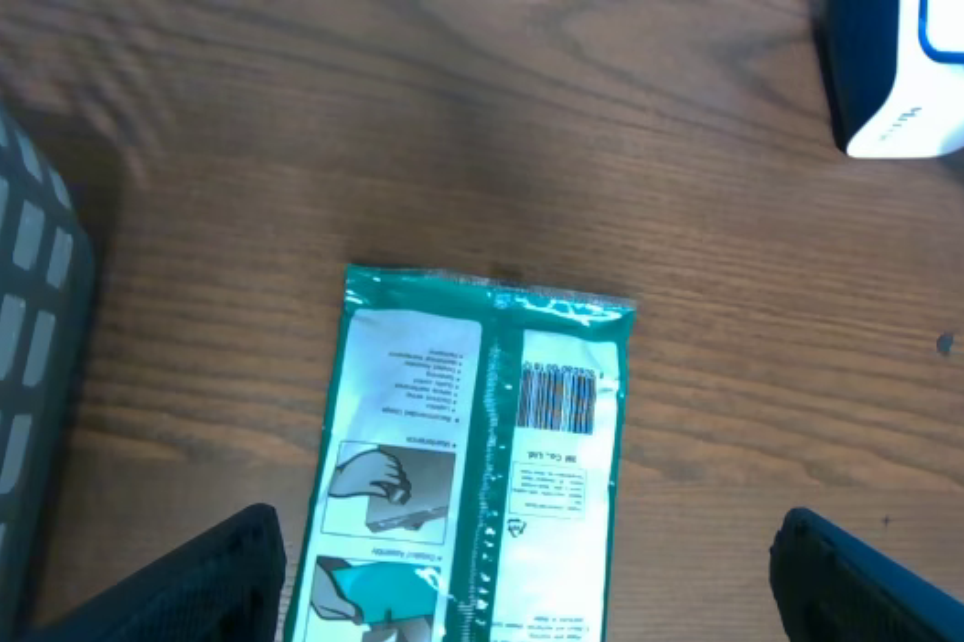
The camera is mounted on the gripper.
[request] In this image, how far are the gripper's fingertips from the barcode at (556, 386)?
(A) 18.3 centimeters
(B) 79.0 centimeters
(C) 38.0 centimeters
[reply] A
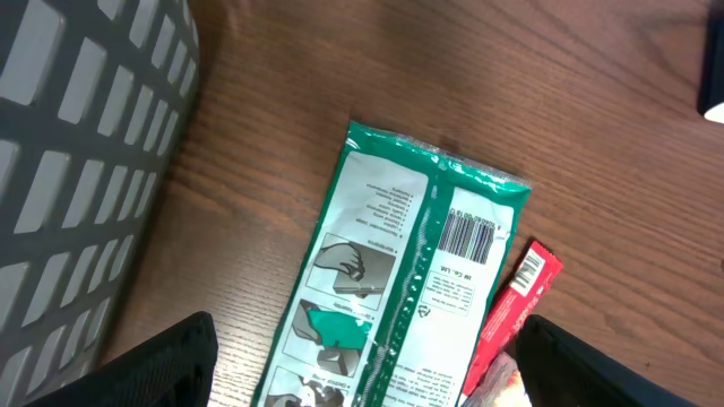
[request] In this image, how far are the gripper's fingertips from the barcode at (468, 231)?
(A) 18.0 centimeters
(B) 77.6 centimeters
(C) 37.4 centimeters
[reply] A
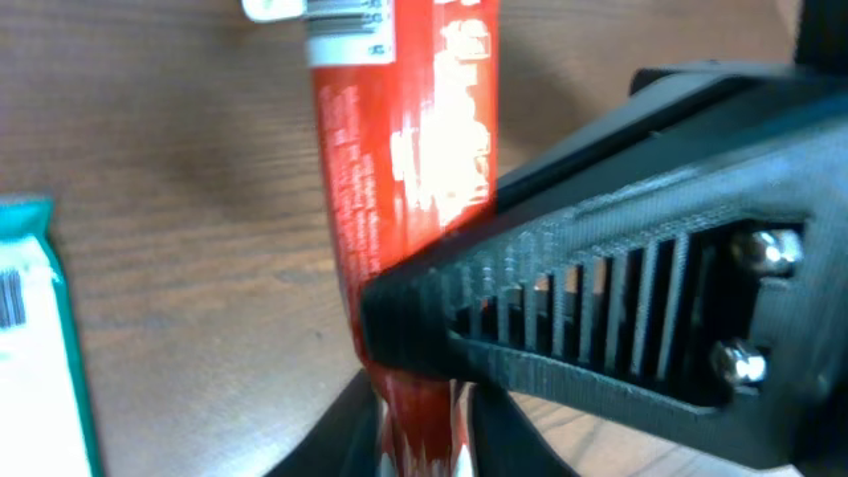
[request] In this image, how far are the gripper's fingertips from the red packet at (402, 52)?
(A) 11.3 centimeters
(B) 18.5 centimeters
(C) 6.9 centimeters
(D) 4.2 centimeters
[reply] C
